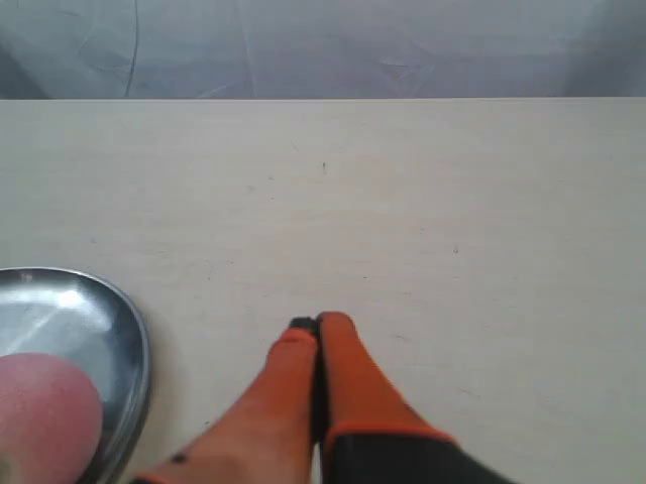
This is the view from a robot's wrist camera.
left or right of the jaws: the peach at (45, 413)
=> left
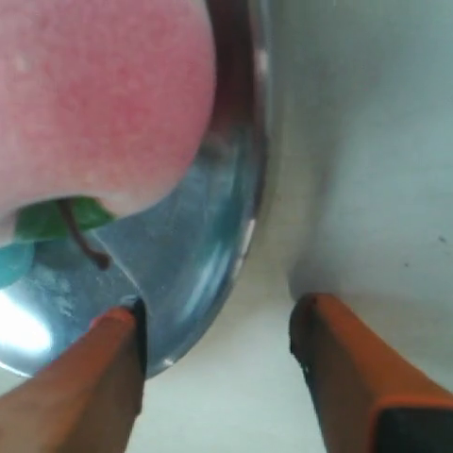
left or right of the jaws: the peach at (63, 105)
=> left
